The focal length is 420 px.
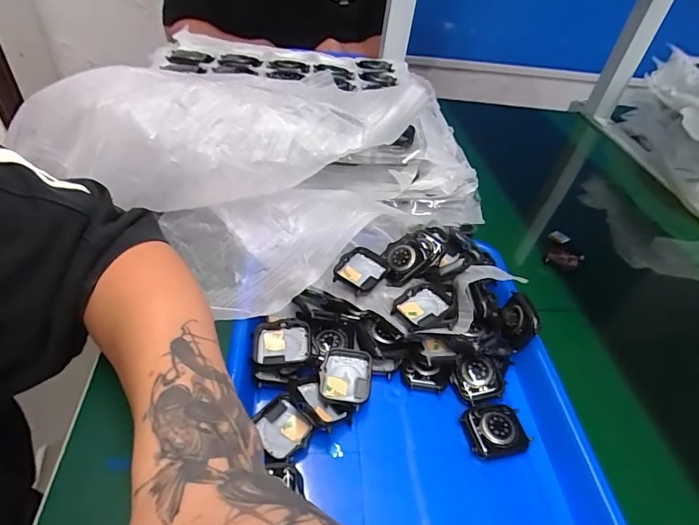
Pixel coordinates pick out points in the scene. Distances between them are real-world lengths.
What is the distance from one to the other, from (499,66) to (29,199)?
1.35 meters

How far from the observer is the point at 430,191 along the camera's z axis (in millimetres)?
410

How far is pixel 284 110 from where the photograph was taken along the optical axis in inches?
14.17

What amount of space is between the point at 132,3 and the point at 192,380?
123.8 cm

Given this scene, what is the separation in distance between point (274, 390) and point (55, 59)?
1318 mm

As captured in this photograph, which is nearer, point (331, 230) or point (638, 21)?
point (331, 230)

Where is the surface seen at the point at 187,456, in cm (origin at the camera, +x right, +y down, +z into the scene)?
(-6.1, 7.3, 15.9)

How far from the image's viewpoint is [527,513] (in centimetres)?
27.2

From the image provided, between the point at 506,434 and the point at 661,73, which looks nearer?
the point at 506,434

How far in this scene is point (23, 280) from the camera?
9.98 inches

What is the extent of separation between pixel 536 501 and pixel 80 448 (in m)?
0.30

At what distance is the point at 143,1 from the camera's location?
1.07 m

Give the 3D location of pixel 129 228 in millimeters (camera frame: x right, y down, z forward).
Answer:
(-150, -23, 293)

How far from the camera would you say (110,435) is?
0.28 meters

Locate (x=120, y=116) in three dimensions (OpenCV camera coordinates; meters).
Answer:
(-0.177, -0.113, 0.335)

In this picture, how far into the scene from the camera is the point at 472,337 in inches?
12.76

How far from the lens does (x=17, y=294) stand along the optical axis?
0.26m

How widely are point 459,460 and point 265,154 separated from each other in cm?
27.7

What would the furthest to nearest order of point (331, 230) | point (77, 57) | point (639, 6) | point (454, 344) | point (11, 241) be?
point (77, 57) > point (639, 6) > point (331, 230) > point (454, 344) > point (11, 241)

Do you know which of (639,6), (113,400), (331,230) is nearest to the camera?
(113,400)

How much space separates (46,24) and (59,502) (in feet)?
4.37

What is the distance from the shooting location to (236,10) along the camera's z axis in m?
0.91
